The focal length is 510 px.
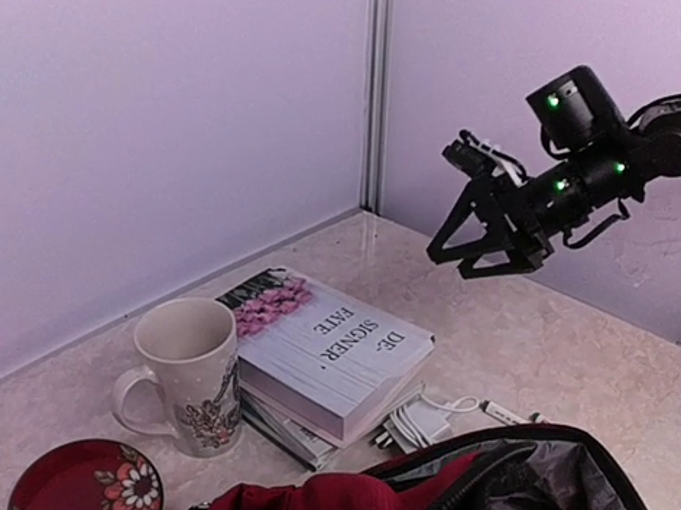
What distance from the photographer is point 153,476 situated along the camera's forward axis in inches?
16.87

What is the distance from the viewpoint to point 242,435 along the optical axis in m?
0.498

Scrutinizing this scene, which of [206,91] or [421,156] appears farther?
[421,156]

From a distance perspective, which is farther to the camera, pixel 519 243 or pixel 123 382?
pixel 519 243

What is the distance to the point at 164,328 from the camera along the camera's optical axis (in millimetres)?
458

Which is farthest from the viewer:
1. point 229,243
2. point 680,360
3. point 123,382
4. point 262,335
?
point 229,243

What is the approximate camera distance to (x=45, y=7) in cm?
45.6

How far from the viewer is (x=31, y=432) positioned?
47.3 cm

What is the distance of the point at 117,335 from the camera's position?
0.630 metres

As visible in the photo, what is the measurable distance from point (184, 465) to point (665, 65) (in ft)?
2.527

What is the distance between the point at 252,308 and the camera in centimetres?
54.5

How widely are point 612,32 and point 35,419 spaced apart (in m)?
0.895

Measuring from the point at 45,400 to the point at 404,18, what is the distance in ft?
2.667

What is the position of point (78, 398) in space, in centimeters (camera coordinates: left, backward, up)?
(30.7, -52.6, -16.2)

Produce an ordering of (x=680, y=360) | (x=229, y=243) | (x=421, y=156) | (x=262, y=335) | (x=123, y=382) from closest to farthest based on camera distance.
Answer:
(x=123, y=382) < (x=262, y=335) < (x=680, y=360) < (x=229, y=243) < (x=421, y=156)

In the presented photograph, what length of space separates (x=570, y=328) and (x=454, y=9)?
0.540 m

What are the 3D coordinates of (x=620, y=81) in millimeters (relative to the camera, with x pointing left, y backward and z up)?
(-396, -625, 253)

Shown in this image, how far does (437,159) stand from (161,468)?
2.260ft

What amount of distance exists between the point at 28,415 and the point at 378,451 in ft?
1.314

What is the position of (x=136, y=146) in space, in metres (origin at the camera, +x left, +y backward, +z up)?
(0.264, -0.617, 0.141)

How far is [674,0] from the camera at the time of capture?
525 millimetres

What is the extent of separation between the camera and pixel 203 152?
70.1cm
